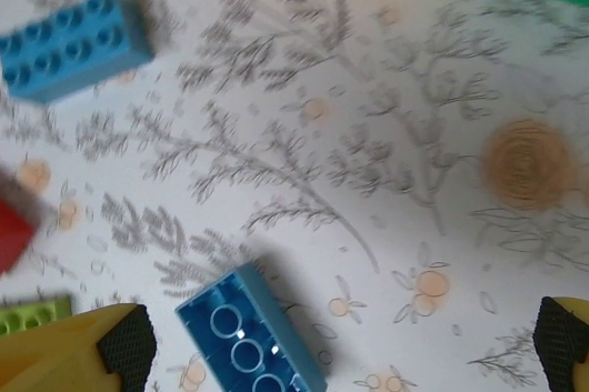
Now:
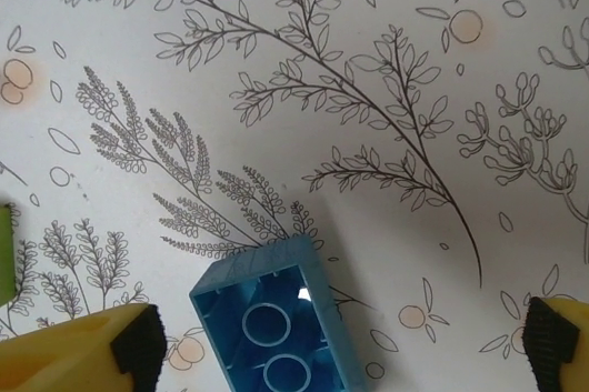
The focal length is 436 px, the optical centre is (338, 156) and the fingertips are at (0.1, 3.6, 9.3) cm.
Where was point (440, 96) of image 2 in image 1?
[310, 152]
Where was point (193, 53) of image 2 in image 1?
[163, 169]
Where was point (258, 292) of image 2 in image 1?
[220, 303]
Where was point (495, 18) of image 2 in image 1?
[327, 99]
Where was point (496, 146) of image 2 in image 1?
[353, 173]
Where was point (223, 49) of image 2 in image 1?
[179, 163]
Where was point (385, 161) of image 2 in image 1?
[289, 202]
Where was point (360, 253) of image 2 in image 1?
[291, 269]
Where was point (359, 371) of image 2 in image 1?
[311, 358]
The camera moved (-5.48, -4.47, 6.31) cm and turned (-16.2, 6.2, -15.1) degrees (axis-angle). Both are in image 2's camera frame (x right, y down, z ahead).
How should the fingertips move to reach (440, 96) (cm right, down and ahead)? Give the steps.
In image 1: (310, 152)
Lens distortion: small
Corrected for the turn = (310, 152) rotated by (16.2, -6.2, 15.1) degrees = (279, 11)
Disparity in x = 279 - 440 = -161 px
Pixels from centre = 279 - 338 = -59 px
Depth = (focal length × move right - pixels from centre × move ahead) / disparity = (436 × (-5.48) - (-59) × 6.31) / (-161) = (-2389.28 - (-372.29)) / (-161) = -2016.99 / (-161) = 12.5 cm
Right of the camera = (x - centre x) × depth / focal length = (440 - 338) × 12.5 / 436 = 2.9 cm
Down from the camera = (y - centre y) × depth / focal length = (96 - 156) × 12.5 / 436 = -1.7 cm
From the fingertips = (right, down, depth) - fingertips = (2.9, -1.7, 12.5) - (0.1, 3.6, 9.3) = (2.8, -5.3, 3.2) cm
Is that point where the fingertips would close? no
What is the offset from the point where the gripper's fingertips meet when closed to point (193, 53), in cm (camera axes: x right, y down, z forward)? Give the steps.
In image 1: (163, 169)
Lens distortion: small
Corrected for the turn = (163, 169) rotated by (16.2, -6.2, 15.1) degrees = (116, -17)
Disparity in x = 116 - 193 = -77 px
Pixels from centre = 116 - 338 = -222 px
Depth = (focal length × move right - pixels from centre × move ahead) / disparity = (436 × (-5.48) - (-222) × 6.31) / (-77) = (-2389.28 - (-1400.82)) / (-77) = -988.46 / (-77) = 12.8 cm
Right of the camera = (x - centre x) × depth / focal length = (193 - 338) × 12.8 / 436 = -4.3 cm
Down from the camera = (y - centre y) × depth / focal length = (53 - 156) × 12.8 / 436 = -3.0 cm
From the fingertips = (right, down, depth) - fingertips = (-4.3, -3.0, 12.8) - (0.1, 3.6, 9.3) = (-4.4, -6.6, 3.5) cm
Is that point where the fingertips would close? no
